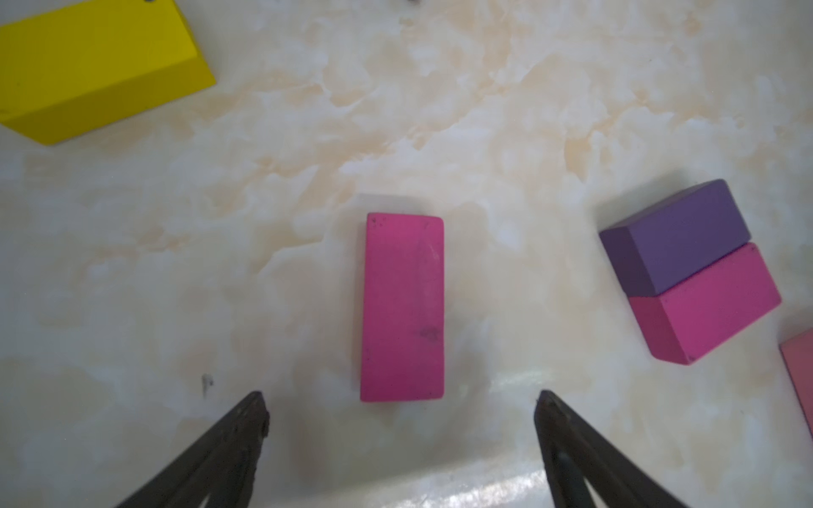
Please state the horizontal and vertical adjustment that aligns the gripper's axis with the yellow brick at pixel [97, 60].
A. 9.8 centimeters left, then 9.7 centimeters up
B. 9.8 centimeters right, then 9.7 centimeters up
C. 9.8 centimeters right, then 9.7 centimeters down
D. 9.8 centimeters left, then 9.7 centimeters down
A
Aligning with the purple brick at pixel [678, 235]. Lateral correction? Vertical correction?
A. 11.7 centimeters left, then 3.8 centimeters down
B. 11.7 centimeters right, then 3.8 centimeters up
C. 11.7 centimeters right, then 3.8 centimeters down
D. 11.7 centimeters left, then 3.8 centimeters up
B
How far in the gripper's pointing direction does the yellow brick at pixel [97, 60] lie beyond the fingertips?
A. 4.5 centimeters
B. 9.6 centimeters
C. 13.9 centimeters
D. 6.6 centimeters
A
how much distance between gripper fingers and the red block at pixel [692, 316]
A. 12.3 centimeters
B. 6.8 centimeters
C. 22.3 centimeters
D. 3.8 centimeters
A
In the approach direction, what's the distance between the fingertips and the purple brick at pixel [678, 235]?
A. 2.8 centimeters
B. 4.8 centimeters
B
